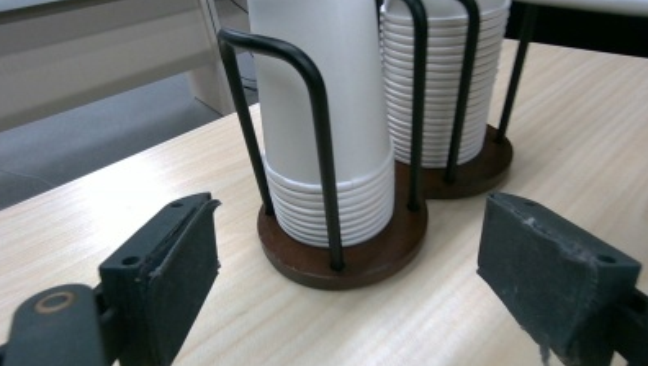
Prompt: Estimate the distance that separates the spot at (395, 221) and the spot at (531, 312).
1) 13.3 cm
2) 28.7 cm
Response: 1

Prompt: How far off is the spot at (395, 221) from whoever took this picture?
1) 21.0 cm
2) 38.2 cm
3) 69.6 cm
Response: 1

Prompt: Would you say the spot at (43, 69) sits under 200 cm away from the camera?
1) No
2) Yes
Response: 2

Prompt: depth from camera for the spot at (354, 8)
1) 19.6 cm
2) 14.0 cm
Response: 2

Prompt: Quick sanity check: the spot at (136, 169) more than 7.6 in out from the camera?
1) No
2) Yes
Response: 2

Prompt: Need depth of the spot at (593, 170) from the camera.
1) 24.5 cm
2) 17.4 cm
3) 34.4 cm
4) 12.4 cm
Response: 1

